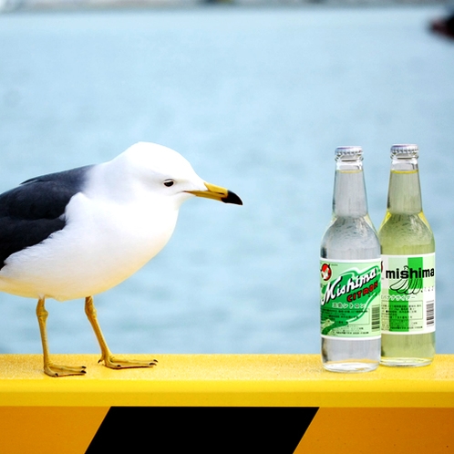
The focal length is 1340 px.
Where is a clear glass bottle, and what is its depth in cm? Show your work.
Position in the image: (349, 273)
Opposite edges: (349, 147), (351, 371)
Span in the image = √((351 − 349)² + (371 − 147)²) = 224 px
Physical span ≈ 23.5 cm
Depth = focal length × physical span ÷ span in the image = 1340 × 23.5 ÷ 224 = 140.6 cm
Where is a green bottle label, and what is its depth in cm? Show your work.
Position in the image: (408, 294)
Opposite edges: (407, 333), (409, 255)
Span in the image = √((409 − 407)² + (333 − 255)²) = 78 px
Physical span ≈ 8.2 cm
Depth = focal length × physical span ÷ span in the image = 1340 × 8.2 ÷ 78 = 140.9 cm
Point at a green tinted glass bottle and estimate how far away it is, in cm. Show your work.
Position in the image: (406, 267)
Opposite edges: (404, 145), (409, 366)
Span in the image = √((409 − 404)² + (366 − 145)²) = 221 px
Physical span ≈ 23.6 cm
Depth = focal length × physical span ÷ span in the image = 1340 × 23.6 ÷ 221 = 143.1 cm
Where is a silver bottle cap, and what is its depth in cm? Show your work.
Position in the image: (405, 150)
Opposite edges: (391, 151), (418, 150)
Span in the image = √((418 − 391)² + (151 − 150)²) = 27 px
Physical span ≈ 2.9 cm
Depth = focal length × physical span ÷ span in the image = 1340 × 2.9 ÷ 27 = 143.9 cm
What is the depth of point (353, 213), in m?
1.418
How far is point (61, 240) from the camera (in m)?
1.440
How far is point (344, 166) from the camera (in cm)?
141.9
